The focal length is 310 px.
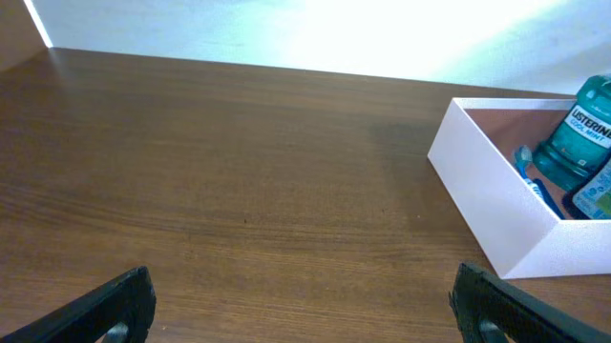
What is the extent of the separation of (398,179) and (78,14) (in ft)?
2.148

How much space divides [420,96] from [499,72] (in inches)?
6.91

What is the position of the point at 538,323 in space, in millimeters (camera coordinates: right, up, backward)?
(47, -31, -62)

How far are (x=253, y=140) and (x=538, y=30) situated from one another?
537mm

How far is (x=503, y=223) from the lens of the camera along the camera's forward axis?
0.971 ft

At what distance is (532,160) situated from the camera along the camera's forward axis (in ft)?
1.377

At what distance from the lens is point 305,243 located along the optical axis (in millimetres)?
318

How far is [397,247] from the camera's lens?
1.060 ft

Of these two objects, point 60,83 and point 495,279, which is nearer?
point 495,279

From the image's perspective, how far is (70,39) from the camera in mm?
615

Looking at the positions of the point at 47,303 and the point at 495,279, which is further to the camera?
the point at 47,303

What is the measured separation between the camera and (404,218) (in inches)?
13.88

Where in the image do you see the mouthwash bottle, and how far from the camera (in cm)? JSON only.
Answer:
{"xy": [582, 138], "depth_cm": 36.9}

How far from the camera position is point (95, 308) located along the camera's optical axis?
0.070 meters

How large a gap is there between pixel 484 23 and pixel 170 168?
0.570 m

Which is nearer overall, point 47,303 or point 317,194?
point 47,303

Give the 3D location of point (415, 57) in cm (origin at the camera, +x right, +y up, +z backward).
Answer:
(21.1, 22.1, -59.3)

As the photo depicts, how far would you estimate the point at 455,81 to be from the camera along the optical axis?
620 mm
